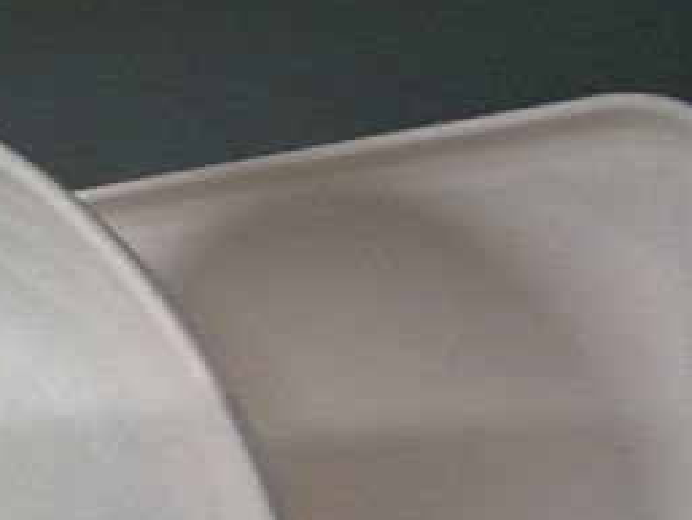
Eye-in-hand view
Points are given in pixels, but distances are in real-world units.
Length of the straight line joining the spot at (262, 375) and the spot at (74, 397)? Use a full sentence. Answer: A straight line from the spot at (262, 375) to the spot at (74, 397) would be 8.1 centimeters long.
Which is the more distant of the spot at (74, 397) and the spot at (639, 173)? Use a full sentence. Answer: In this photo, of the spot at (74, 397) and the spot at (639, 173), the more distant one is the spot at (639, 173).
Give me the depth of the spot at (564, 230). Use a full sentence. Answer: The camera sees the spot at (564, 230) at a depth of 22.9 centimeters.
